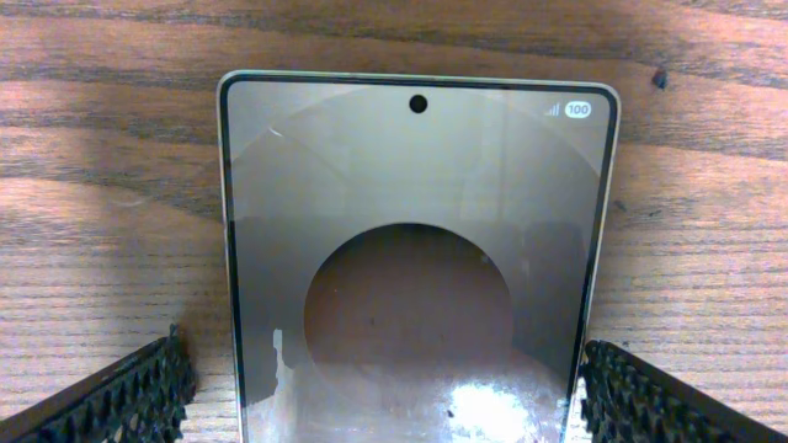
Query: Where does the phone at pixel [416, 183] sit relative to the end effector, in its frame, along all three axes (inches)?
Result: 0.2 in right / 1.7 in up / 0.4 in forward
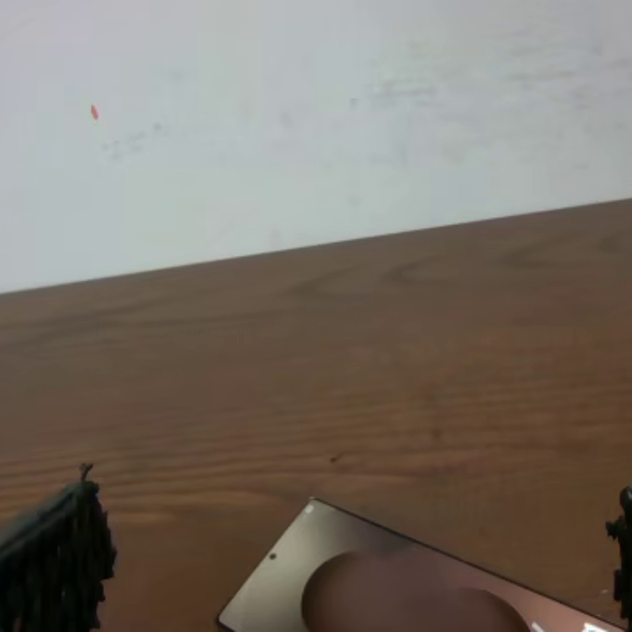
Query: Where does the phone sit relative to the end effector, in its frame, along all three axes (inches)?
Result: 0.5 in left / 5.9 in down / 4.3 in forward
